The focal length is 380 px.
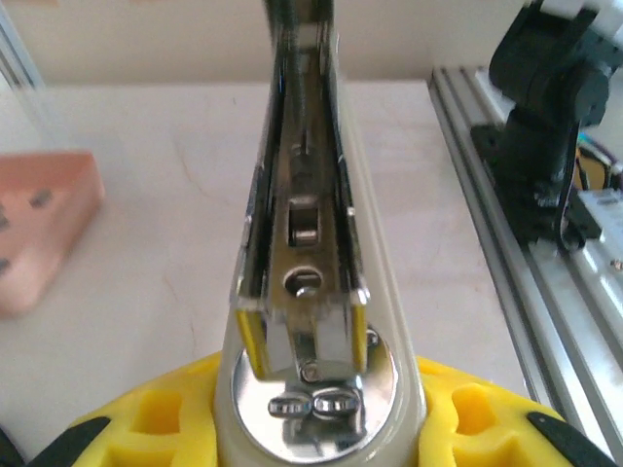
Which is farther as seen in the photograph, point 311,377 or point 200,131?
point 200,131

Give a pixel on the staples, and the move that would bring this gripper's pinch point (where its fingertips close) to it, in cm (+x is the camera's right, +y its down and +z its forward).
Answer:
[38,199], offset (-28.9, -7.0, 30.5)

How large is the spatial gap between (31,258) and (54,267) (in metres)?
0.032

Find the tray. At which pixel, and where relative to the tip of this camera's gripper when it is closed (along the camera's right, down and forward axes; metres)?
(53, 243), offset (-0.218, -0.026, 0.224)

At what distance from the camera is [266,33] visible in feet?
2.011

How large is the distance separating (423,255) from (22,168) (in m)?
0.412

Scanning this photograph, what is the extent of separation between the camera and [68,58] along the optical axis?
2.193 feet

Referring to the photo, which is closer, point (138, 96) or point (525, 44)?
point (525, 44)

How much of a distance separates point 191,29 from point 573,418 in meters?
0.688

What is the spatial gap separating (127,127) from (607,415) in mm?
578

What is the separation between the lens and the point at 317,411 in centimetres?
6.2

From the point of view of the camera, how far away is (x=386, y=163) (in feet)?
1.390

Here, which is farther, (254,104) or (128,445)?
(254,104)

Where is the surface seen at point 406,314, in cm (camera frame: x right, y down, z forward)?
(6.9, 6.0, 27.9)

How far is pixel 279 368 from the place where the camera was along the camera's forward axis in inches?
2.53

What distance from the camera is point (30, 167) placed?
39.5cm

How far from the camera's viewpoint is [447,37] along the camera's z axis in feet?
1.956

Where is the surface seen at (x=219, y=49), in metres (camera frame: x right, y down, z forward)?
(-0.154, -0.307, 0.634)

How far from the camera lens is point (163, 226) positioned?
0.365 metres
